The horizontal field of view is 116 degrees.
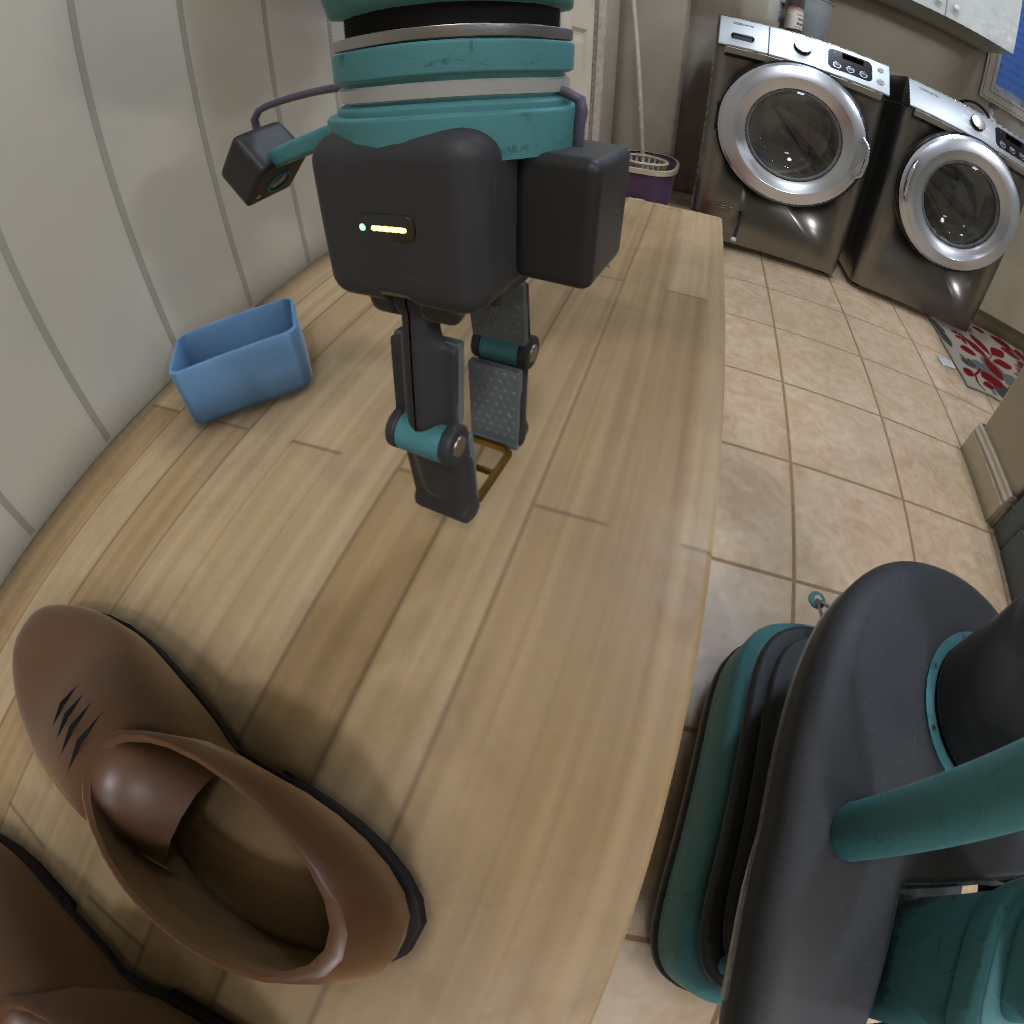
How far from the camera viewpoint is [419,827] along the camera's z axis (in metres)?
0.175

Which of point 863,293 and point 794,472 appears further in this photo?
point 863,293

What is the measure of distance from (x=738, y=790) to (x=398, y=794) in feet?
1.463

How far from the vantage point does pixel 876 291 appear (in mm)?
1593

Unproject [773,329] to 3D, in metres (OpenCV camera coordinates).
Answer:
(0.806, -0.562, 1.339)

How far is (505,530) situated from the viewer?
0.267 metres

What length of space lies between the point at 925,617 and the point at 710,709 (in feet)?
1.075

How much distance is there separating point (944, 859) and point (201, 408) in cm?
68.4

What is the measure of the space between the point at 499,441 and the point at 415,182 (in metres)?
0.144

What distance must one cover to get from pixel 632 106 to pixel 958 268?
158.9 centimetres

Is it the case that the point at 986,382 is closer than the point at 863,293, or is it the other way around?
the point at 986,382

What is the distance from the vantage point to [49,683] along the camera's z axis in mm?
152

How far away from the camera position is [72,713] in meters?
0.131

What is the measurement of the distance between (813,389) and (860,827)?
121.3cm

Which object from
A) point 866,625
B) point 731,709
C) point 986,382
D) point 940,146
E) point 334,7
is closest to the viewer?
point 334,7

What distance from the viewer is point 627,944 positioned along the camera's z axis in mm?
468

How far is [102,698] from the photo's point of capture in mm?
135

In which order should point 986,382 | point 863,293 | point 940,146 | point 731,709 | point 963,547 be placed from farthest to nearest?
point 863,293
point 986,382
point 940,146
point 963,547
point 731,709

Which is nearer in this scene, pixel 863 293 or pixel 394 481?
pixel 394 481

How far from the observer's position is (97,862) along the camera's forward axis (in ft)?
0.466

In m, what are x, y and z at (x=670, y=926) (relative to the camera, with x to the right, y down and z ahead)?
(0.178, 0.465, 0.411)

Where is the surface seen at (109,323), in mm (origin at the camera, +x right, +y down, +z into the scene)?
(-311, -146, 283)

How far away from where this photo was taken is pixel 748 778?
0.464 meters
